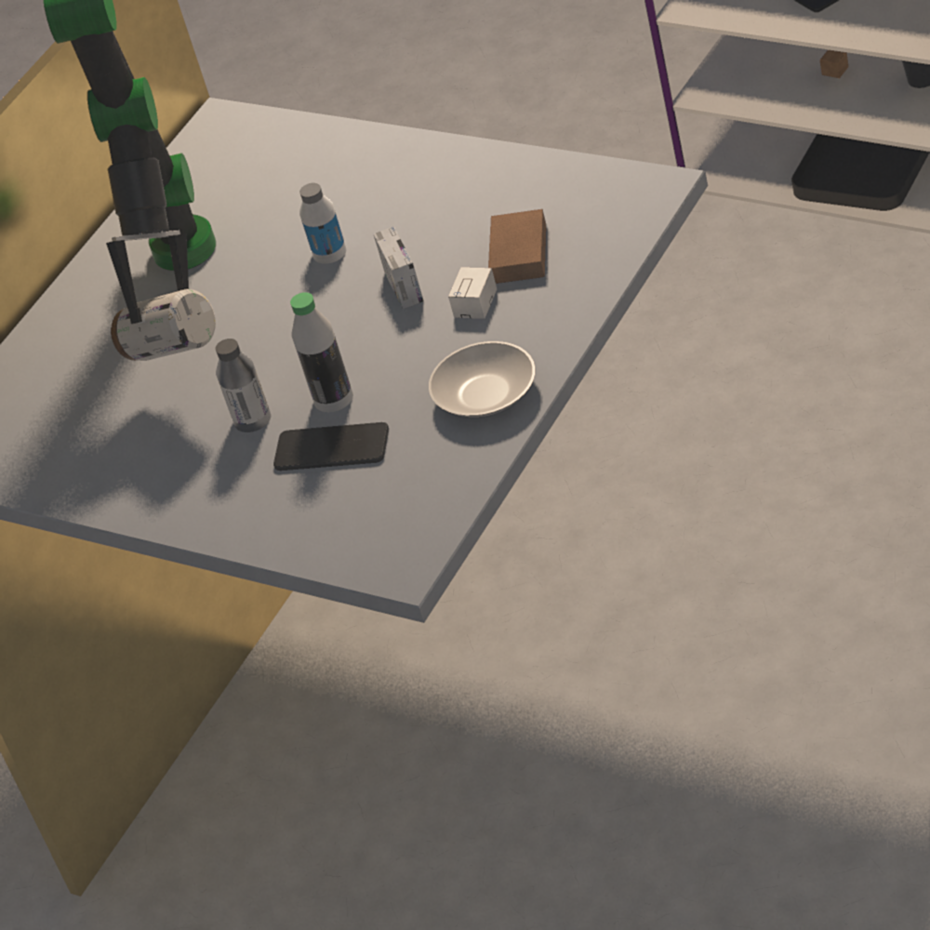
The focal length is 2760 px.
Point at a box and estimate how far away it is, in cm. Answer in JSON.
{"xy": [472, 293], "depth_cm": 365.8}
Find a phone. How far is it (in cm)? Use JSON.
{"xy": [331, 446], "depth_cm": 354.2}
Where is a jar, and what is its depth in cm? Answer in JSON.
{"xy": [165, 326], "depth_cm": 354.5}
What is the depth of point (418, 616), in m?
3.33
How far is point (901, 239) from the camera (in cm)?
503.0
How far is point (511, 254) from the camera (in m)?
3.72
